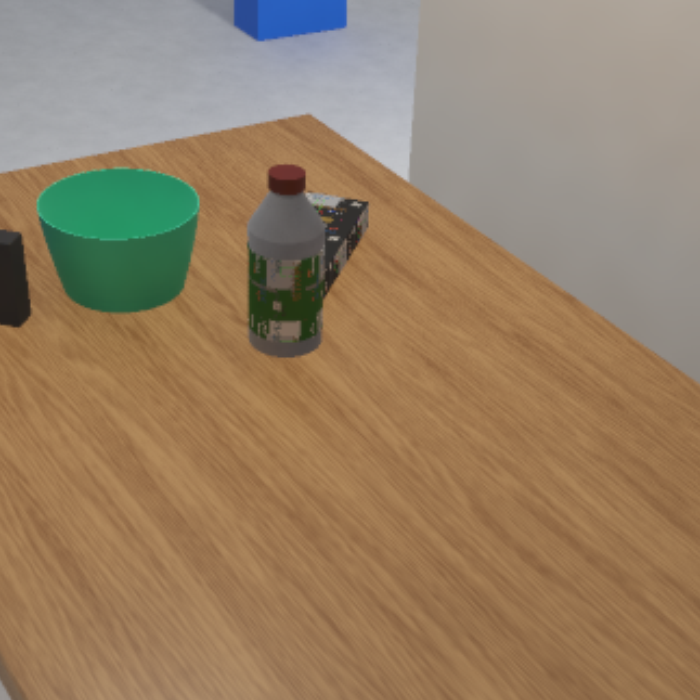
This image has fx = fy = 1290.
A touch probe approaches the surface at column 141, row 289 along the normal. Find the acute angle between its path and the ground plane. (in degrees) 13
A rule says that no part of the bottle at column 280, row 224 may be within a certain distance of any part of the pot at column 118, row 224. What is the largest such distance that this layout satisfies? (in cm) 7.0
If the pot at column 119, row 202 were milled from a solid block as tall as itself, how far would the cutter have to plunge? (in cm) 7.5
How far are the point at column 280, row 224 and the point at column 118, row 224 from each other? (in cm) 24.5
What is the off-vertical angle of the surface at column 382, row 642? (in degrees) 90
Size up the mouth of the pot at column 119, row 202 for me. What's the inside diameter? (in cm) 13.5
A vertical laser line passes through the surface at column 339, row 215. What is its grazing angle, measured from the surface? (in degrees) 90
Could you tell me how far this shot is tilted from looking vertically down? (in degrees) 57
